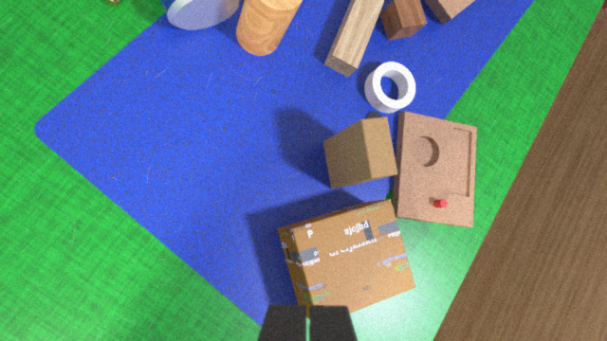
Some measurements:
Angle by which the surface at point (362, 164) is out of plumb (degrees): 0°
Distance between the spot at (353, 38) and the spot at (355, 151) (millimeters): 130 mm
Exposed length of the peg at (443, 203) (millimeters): 12 mm
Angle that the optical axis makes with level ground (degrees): 71°
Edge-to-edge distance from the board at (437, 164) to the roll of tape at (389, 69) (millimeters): 4 mm
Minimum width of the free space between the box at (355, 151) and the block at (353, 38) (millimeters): 65 mm
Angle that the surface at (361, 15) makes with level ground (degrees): 0°
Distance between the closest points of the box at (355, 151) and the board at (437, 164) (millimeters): 45 mm
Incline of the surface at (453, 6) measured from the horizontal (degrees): 20°
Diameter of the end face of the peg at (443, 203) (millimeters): 8 mm
